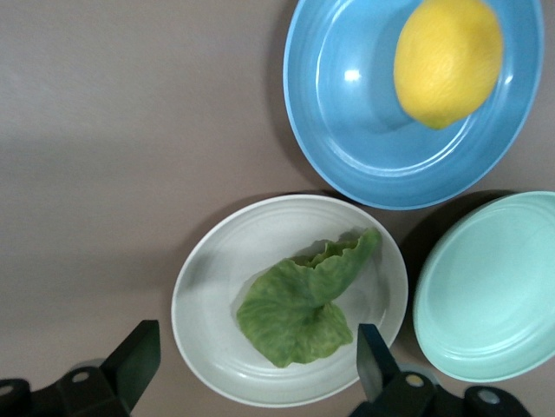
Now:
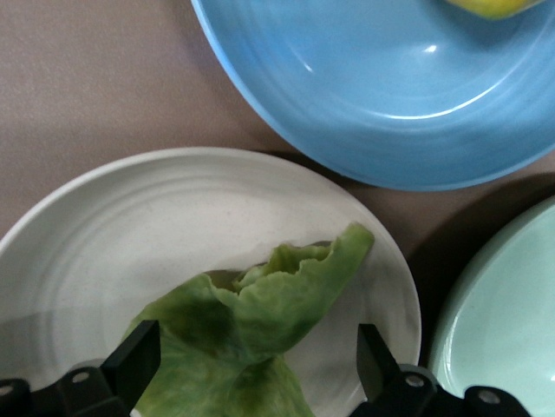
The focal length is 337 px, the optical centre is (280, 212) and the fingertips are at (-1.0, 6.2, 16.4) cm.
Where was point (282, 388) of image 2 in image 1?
[329, 324]
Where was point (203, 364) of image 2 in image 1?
[285, 311]
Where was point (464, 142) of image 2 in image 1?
[425, 182]
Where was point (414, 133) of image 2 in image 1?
[399, 178]
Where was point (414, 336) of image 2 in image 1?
[404, 290]
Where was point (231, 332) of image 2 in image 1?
[304, 290]
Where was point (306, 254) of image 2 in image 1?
[342, 245]
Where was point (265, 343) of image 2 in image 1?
[326, 294]
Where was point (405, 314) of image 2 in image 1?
[398, 277]
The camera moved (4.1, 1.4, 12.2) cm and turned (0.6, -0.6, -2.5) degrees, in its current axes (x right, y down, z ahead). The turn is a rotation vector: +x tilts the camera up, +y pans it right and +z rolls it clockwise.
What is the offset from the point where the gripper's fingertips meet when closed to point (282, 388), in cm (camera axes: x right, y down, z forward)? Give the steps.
Match in image 1: (329, 324)
Lens distortion: small
Without the rotation = (329, 324) rotated by (-0.6, 0.6, 2.5) degrees = (328, 330)
Shift in y = 330 − 388 = -58 px
Pixels from centre = 330 − 212 = 118 px
Depth = (focal length × move down − pixels from centre × move ahead) / shift = (337 × 1.4 − 118 × 12.2) / (-58) = (471.8 − 1439.6) / (-58) = -967.8 / (-58) = 16.7 cm
Right of the camera = (x − centre x) × depth / focal length = (282 − 280) × 16.7 / 337 = 0.1 cm
Down from the camera = (y − centre y) × depth / focal length = (388 − 212) × 16.7 / 337 = 8.7 cm
From the fingertips = (right, down, depth) − fingertips = (0.1, 8.7, 16.7) − (-1.0, 6.2, 16.4) = (1.1, 2.5, 0.3) cm
Between the fingers? no
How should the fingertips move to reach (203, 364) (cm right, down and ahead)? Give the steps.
Match in image 1: (285, 311)
Lens distortion: small
Without the rotation = (285, 311) rotated by (-0.6, 0.6, 2.5) degrees = (284, 315)
Shift in x = 284 − 203 = 81 px
Pixels from centre = 284 − 280 = 4 px
Depth = (focal length × move right − pixels from centre × move ahead) / shift = (337 × 4.1 − 4 × 12.2) / 81 = (1381.7 − 48.8) / 81 = 1332.9 / 81 = 16.5 cm
Right of the camera = (x − centre x) × depth / focal length = (203 − 280) × 16.5 / 337 = -3.8 cm
Down from the camera = (y − centre y) × depth / focal length = (364 − 212) × 16.5 / 337 = 7.4 cm
From the fingertips = (right, down, depth) − fingertips = (-3.8, 7.4, 16.5) − (-1.0, 6.2, 16.4) = (-2.8, 1.2, 0.1) cm
Between the fingers? maybe
